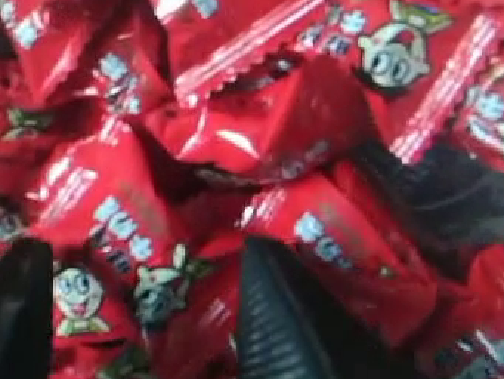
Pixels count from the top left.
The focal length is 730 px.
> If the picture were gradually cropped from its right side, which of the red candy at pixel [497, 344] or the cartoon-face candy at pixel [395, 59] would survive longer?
The cartoon-face candy.
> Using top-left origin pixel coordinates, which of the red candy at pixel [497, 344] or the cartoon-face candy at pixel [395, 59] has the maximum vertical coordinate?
The red candy.
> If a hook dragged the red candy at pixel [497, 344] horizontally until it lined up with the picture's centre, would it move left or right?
Left.
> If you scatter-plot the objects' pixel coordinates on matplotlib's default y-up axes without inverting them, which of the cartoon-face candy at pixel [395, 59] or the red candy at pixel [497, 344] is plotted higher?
The red candy.
